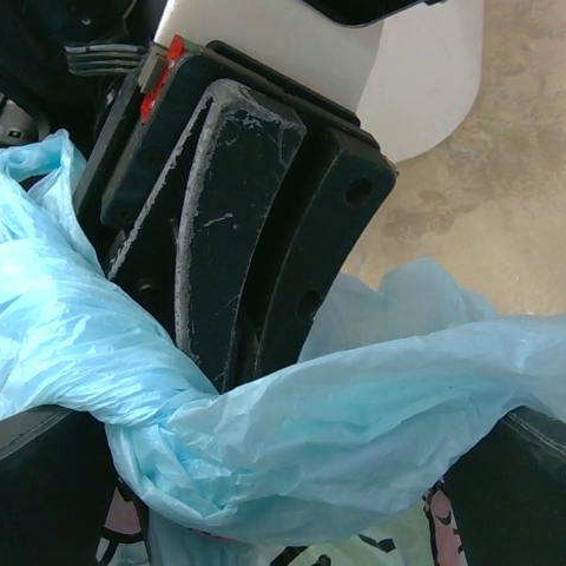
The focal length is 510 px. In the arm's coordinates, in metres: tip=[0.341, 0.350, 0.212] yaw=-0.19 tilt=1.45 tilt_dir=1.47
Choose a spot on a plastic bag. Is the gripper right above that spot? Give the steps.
Plastic bag: at (283, 462)
Going straight down, the gripper lands at: (277, 380)
Gap right in the picture ≈ 0.026 m
Gap up in the picture ≈ -0.036 m
Picture right, in the arm's axes = (cos(yaw), sin(yaw)) = (cos(-0.19), sin(-0.19)) = (0.982, -0.189)
Picture up, in the arm's axes = (-sin(yaw), cos(yaw)) = (0.189, 0.982)
Move = gap right × picture right + gap up × picture up = 0.026 × (0.982, -0.189) + (-0.036) × (0.189, 0.982) = (0.019, -0.040) m
New position = tip + move = (0.341, 0.350) + (0.019, -0.040) = (0.360, 0.310) m
Length of the move = √(0.019² + (-0.040)²) = 0.044 m
Lined up (within 0.02 m)? 0.044 ≥ 0.02, so no
